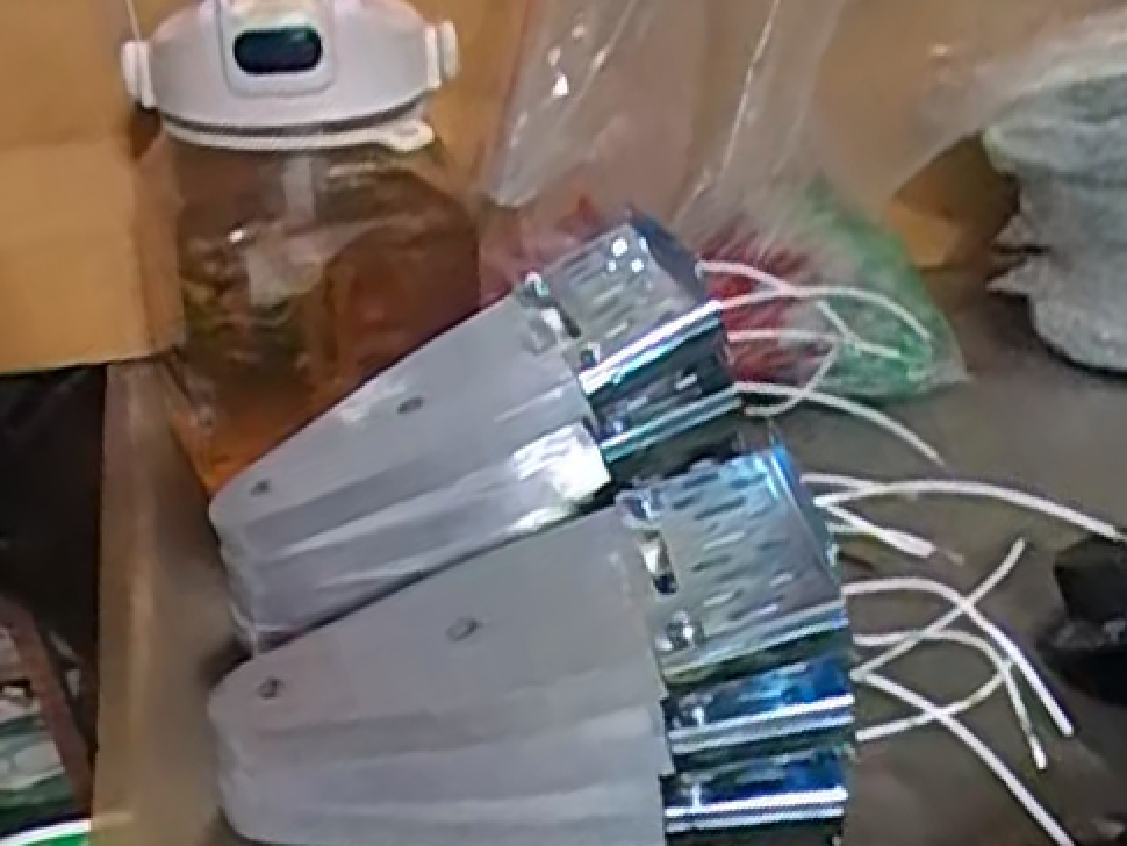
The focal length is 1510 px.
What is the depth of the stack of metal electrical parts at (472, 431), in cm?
47.4
